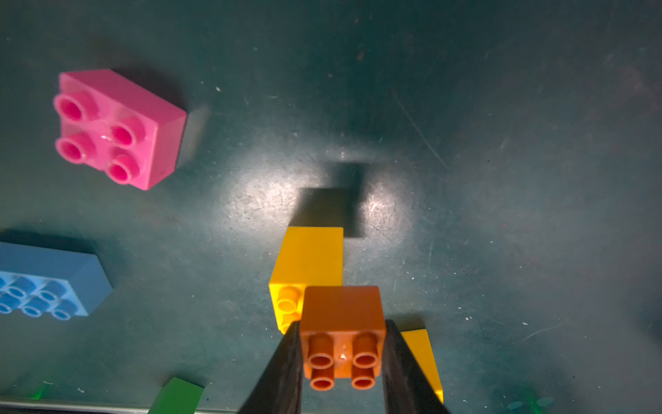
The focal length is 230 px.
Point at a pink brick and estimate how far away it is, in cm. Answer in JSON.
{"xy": [122, 128], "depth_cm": 9.0}
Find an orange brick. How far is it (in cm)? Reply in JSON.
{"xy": [343, 325], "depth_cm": 8.4}
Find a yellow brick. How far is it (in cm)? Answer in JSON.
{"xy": [309, 262], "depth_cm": 11.0}
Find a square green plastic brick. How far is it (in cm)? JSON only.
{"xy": [178, 398], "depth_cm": 21.7}
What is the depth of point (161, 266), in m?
0.15
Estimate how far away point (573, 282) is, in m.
0.15
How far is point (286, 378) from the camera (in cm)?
6.7
